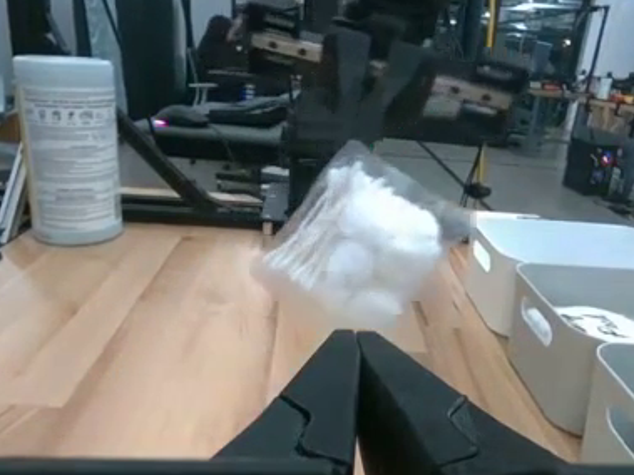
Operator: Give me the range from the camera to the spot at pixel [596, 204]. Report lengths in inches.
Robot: It's 144.4 in away.
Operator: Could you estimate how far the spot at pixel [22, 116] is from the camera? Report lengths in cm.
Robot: I'd estimate 60.4 cm.
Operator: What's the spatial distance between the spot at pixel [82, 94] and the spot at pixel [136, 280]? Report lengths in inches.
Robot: Around 8.7 in, point to point.
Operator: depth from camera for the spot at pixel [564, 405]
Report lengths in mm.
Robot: 365 mm or so.
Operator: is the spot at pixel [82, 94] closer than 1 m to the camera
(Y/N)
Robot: Y
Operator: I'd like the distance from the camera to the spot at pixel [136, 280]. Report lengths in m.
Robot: Roughly 0.551 m.
